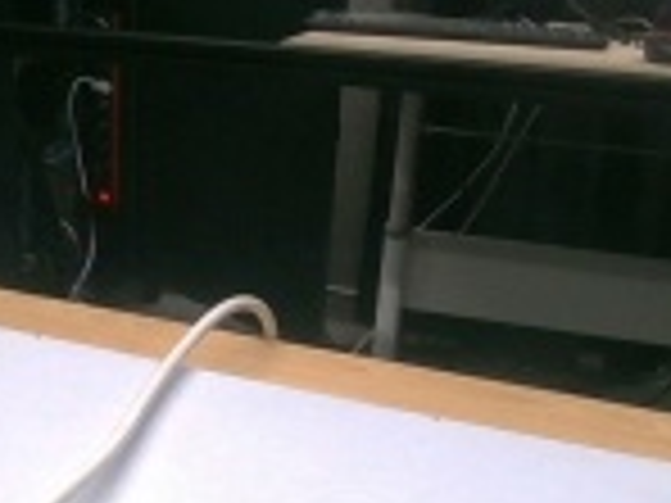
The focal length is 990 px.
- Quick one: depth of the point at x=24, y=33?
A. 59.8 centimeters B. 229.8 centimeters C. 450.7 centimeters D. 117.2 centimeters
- D. 117.2 centimeters
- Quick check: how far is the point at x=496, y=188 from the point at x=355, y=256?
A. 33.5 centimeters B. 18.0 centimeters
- A. 33.5 centimeters
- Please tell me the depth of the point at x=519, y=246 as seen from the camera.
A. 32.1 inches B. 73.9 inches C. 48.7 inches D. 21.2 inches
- B. 73.9 inches
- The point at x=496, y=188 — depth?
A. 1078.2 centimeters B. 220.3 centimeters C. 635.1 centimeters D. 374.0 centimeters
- B. 220.3 centimeters
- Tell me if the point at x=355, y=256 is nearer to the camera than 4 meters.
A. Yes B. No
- A. Yes
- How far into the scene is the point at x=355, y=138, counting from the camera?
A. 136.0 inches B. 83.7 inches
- B. 83.7 inches
